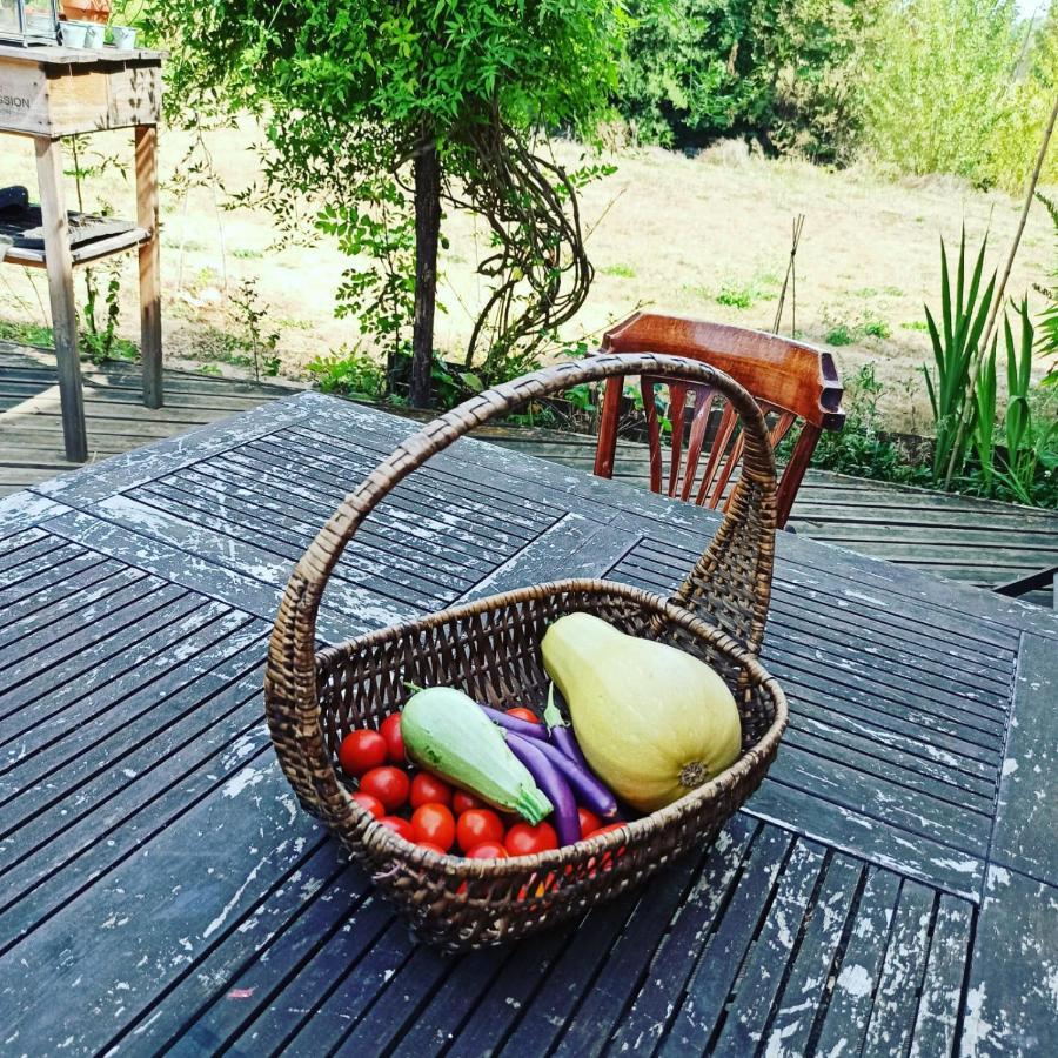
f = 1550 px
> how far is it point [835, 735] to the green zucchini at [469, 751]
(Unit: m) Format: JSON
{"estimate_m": 0.45}
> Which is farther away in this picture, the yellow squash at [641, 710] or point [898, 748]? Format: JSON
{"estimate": "point [898, 748]"}
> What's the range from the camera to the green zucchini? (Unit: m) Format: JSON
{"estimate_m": 1.23}
